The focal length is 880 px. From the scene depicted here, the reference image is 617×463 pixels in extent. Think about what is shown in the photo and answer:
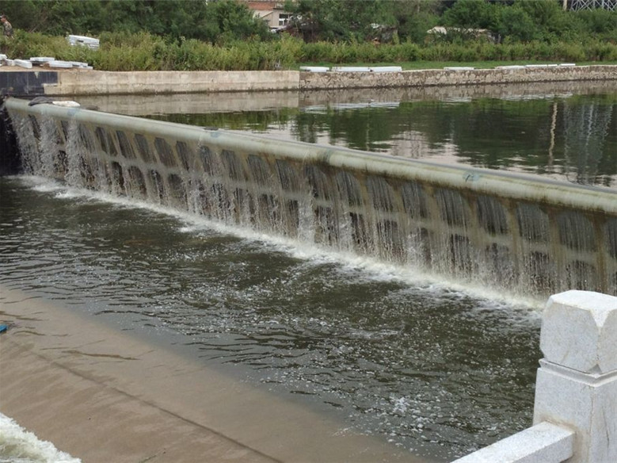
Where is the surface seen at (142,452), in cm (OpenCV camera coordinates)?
(-123, 163, 651)

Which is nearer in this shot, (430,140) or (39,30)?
(430,140)

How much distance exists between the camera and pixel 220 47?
35373mm

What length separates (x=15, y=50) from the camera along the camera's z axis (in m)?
28.2

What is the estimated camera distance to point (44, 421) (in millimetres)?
7065

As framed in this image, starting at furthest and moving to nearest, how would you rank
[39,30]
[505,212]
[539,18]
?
[539,18], [39,30], [505,212]

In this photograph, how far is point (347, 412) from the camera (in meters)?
7.20

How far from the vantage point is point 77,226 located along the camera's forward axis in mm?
13951

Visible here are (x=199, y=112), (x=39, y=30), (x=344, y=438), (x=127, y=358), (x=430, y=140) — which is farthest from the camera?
(x=39, y=30)

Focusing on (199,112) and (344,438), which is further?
(199,112)

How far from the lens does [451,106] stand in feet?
94.1

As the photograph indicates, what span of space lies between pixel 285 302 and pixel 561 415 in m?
5.58

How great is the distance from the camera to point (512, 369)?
26.7 ft

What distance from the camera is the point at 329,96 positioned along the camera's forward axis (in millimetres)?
32594

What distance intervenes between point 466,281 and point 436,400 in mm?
3494

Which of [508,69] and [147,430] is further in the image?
[508,69]

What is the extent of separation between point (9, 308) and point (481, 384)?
5336 mm

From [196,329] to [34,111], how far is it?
10.9m

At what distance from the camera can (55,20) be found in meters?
36.8

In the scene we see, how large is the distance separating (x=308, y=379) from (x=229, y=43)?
29498 millimetres

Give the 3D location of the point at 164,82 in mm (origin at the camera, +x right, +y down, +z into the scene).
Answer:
(-4874, -5048, 29685)

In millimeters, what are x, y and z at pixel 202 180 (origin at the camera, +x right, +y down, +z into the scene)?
(-1769, -851, 14632)

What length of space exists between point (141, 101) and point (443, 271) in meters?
17.2
